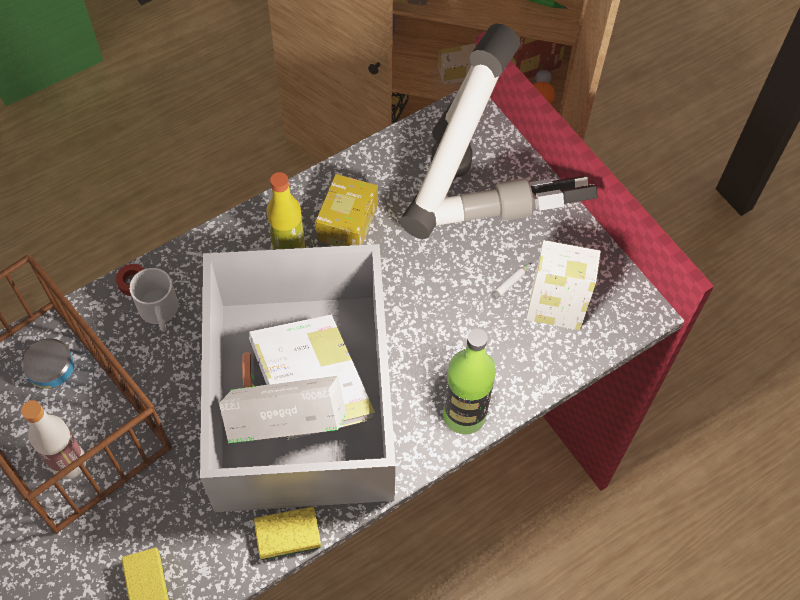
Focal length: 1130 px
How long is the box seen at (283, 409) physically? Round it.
0.2m
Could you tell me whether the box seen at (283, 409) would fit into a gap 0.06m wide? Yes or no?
No
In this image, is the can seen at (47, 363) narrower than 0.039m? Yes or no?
No
